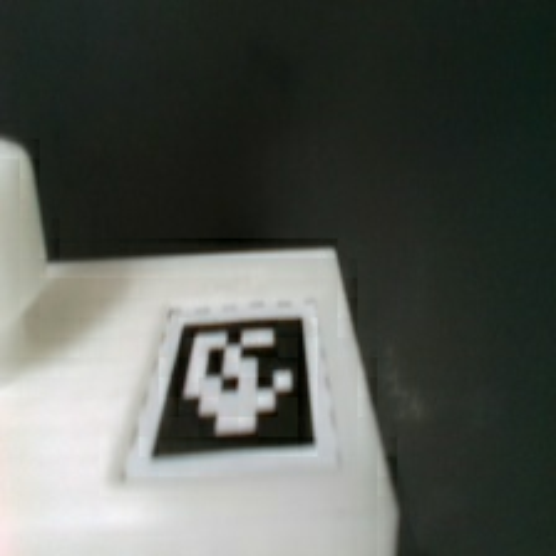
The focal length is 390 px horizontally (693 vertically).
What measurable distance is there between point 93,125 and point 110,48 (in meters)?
0.014

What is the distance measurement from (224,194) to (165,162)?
0.062ft

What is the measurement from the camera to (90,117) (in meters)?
0.116

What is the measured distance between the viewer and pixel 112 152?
0.390 feet

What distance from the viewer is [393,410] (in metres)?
0.148

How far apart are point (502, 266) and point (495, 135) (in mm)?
28

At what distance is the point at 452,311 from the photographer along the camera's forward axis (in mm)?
141

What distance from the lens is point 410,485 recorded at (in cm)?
15.7

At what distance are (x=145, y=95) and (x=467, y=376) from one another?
12.6cm

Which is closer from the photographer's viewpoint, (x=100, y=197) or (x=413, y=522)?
(x=100, y=197)

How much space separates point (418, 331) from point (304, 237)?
1.86 inches

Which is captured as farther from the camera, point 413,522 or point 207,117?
point 413,522

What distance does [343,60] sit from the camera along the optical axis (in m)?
0.119

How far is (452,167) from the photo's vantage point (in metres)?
0.129

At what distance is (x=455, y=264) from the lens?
137mm

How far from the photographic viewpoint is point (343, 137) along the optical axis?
12.4 centimetres

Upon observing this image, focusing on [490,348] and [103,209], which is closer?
[103,209]

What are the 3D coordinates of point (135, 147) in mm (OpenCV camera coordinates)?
(-44, -21, 119)

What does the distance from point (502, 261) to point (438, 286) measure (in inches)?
0.91

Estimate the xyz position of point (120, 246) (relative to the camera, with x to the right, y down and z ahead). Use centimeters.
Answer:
(-5.1, -0.5, 12.5)

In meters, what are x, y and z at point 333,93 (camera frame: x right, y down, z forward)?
(0.016, -0.031, 0.120)
